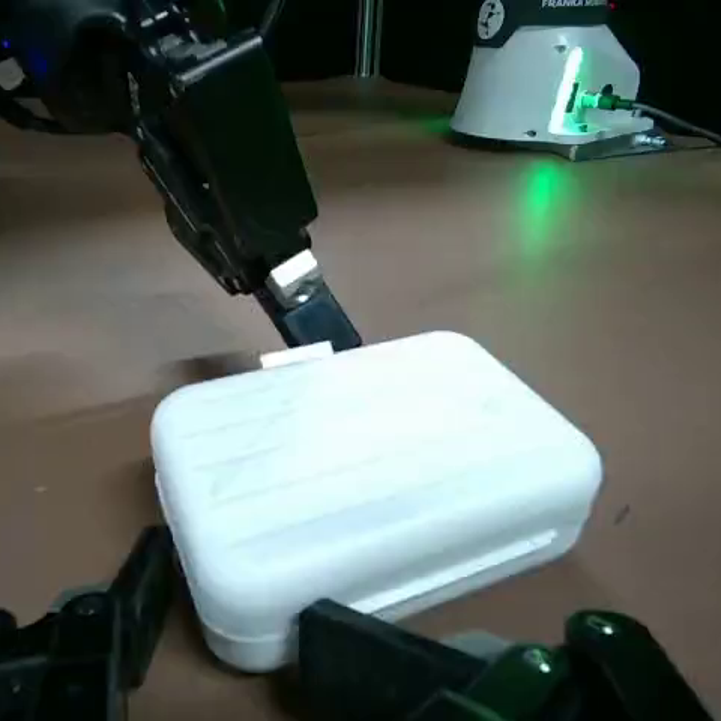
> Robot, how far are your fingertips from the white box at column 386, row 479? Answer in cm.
4.7 cm
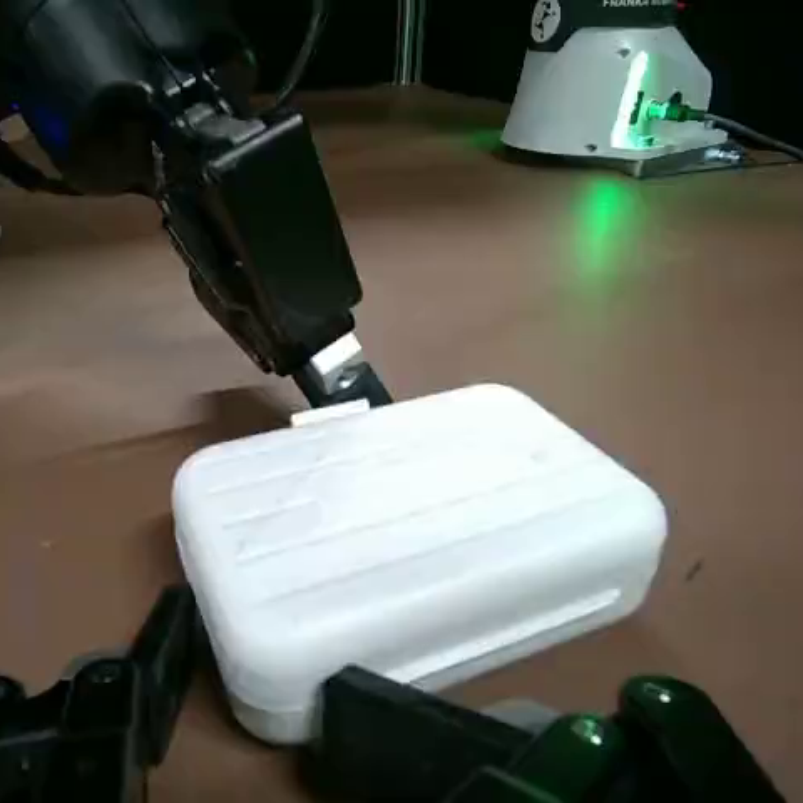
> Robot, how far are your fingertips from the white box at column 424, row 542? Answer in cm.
4.6 cm
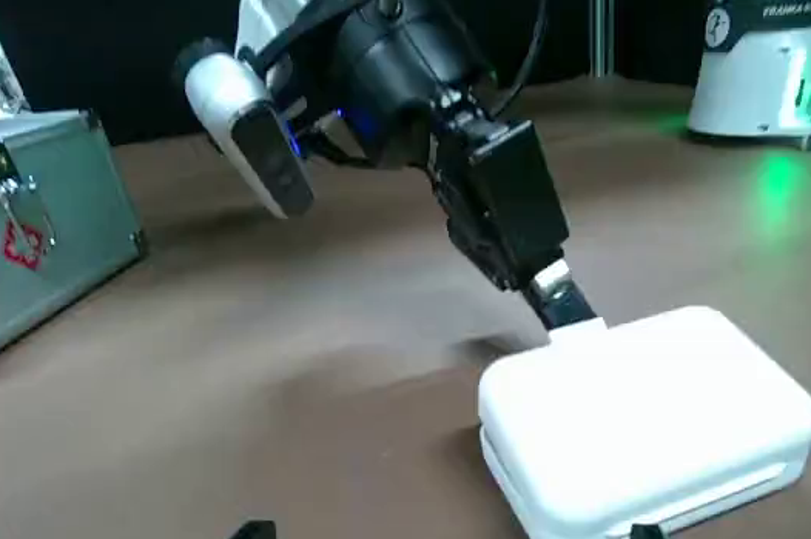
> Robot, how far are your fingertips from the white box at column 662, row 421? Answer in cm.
8.3 cm
